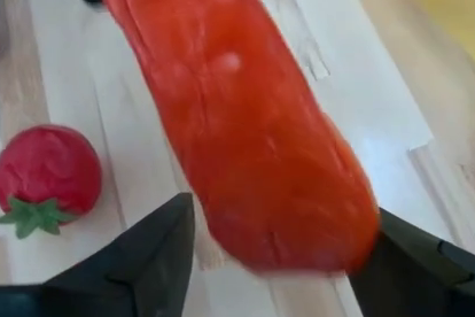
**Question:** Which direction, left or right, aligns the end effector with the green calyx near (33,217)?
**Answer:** left

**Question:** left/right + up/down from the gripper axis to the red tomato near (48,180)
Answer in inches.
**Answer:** 4.7 to the left and 1.6 down

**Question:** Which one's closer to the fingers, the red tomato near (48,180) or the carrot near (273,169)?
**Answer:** carrot

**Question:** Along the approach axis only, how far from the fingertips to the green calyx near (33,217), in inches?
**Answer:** 4.0

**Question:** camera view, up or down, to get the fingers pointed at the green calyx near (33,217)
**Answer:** down

